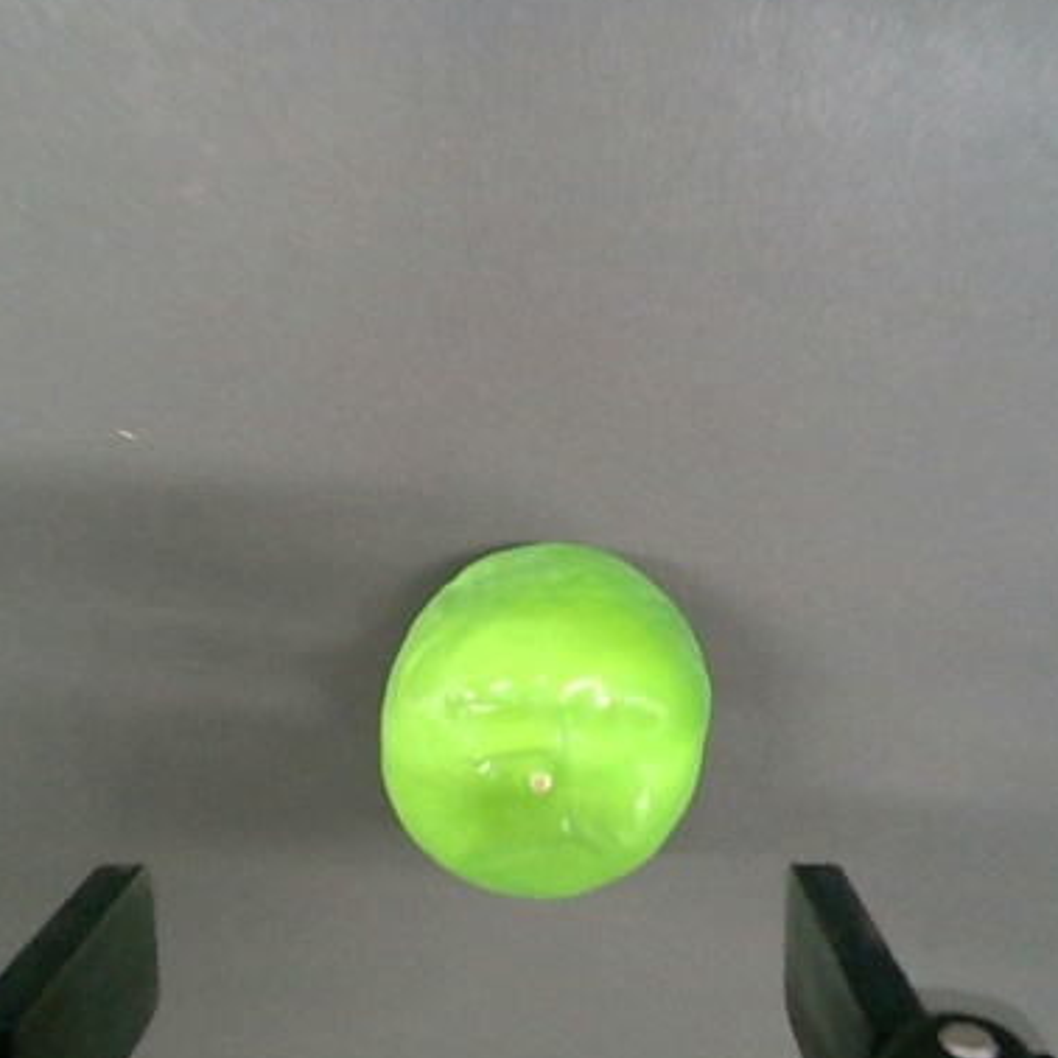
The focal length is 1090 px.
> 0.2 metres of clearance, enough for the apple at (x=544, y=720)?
Yes.
